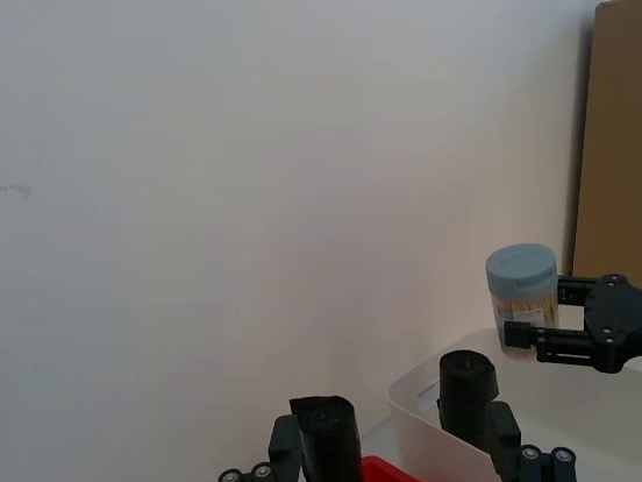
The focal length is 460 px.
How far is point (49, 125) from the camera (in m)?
0.283
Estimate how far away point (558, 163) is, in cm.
81.7
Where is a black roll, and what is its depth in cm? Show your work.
Location: (327, 419)
Endpoints: (308, 466), (360, 454)
Span in the image = √((360 - 308)² + (466 - 454)²) = 53 px
Actual span ≈ 4.1 cm
Distance from the camera = focal length · actual span / span in the image = 460 · 4.1 / 53 = 35.6 cm
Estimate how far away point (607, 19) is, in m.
0.744
